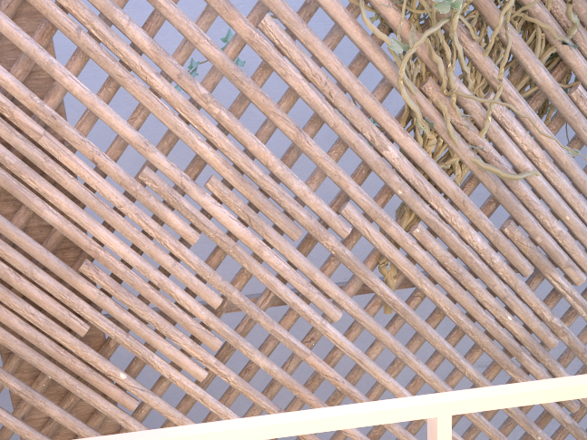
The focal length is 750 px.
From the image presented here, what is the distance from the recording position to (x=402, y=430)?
1.93 m

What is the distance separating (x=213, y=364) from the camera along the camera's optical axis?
1781 millimetres

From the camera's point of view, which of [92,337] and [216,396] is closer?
[92,337]

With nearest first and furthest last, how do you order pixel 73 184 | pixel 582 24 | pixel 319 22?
1. pixel 73 184
2. pixel 582 24
3. pixel 319 22

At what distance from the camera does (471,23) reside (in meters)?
1.95

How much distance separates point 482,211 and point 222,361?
2.46 feet

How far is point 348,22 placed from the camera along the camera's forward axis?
1836 mm

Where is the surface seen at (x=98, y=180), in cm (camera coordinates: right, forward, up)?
(-42, 170, 8)

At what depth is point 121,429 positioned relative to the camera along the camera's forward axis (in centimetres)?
180

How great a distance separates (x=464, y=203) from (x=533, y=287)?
330mm

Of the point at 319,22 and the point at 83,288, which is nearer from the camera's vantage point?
the point at 83,288

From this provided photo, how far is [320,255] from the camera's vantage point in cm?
333

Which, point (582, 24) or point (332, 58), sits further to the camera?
point (582, 24)

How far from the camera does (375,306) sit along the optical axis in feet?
6.40

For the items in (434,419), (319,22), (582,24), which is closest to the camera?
(434,419)

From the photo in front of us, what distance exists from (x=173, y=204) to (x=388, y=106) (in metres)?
1.76

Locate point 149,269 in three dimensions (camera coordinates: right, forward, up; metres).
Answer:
(-0.32, 1.74, -0.11)

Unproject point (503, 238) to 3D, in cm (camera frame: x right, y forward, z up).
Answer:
(52, 197, -5)

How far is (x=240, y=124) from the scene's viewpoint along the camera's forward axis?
1786 millimetres

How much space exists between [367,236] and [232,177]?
350 mm

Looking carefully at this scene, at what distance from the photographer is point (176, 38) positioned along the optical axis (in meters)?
3.20

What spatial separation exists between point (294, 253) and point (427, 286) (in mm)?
351

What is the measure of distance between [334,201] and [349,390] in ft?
1.48
